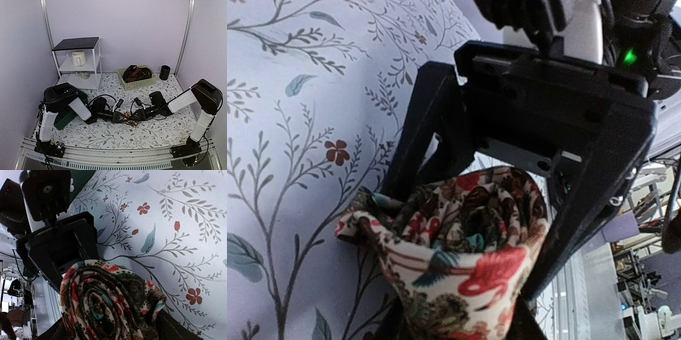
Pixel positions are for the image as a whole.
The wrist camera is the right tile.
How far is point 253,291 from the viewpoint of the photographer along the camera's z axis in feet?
0.22

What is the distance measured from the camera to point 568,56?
127 mm

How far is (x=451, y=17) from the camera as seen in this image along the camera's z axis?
15.06 inches

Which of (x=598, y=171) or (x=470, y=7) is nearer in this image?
(x=598, y=171)

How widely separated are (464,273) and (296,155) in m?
0.09

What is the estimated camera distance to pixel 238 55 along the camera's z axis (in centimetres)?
9.0

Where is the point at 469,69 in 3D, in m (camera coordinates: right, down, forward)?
(0.008, -0.055, 0.146)

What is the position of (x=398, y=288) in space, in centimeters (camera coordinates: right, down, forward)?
(-1.3, 2.8, 6.2)

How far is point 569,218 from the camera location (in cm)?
8.6

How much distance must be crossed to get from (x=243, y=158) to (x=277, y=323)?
0.192ft

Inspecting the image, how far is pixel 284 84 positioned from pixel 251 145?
0.04 meters

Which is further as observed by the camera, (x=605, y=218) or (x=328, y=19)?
(x=328, y=19)

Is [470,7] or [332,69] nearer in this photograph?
[332,69]

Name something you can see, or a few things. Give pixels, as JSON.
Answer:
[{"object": "tie coil", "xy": [461, 245]}]

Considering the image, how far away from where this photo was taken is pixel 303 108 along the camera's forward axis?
0.11 metres

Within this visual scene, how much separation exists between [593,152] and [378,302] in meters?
0.10

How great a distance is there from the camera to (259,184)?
8.5cm

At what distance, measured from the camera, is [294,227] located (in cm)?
9.0
